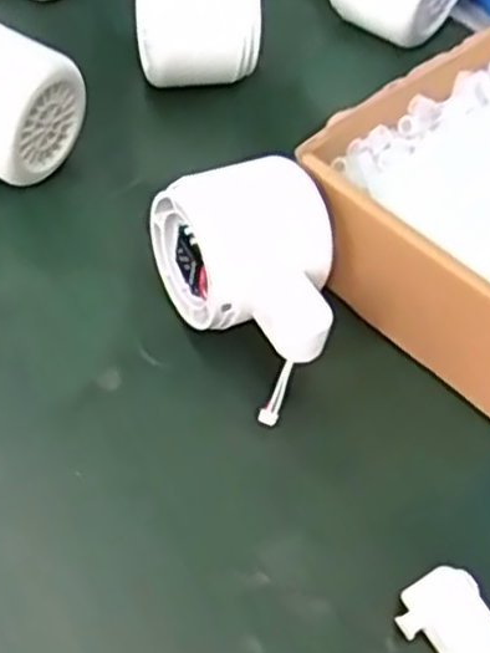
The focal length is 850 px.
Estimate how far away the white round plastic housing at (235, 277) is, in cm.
32.0
